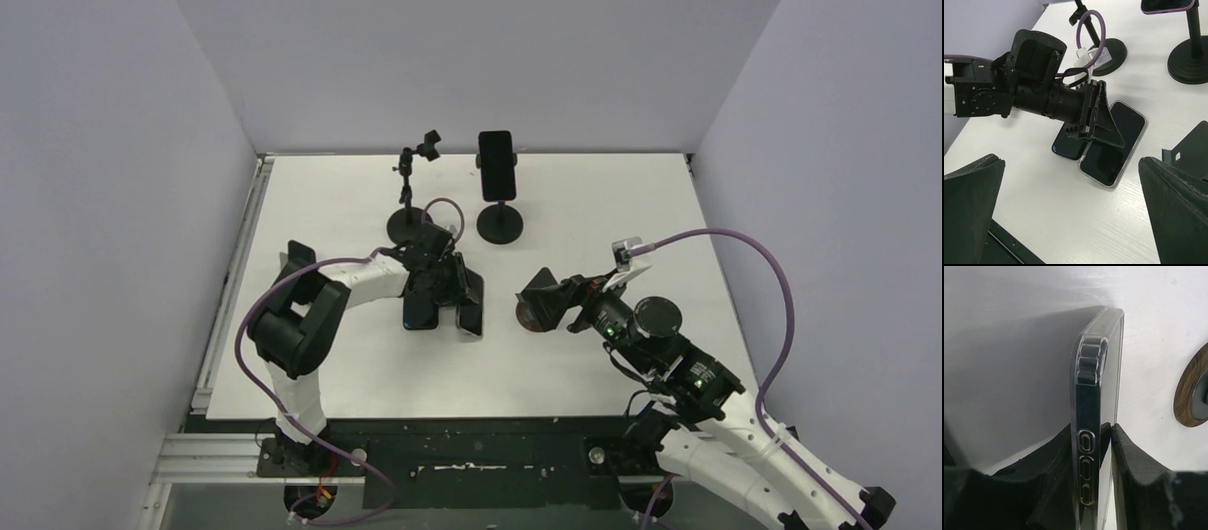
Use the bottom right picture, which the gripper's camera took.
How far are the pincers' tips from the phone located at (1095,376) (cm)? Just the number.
8.1
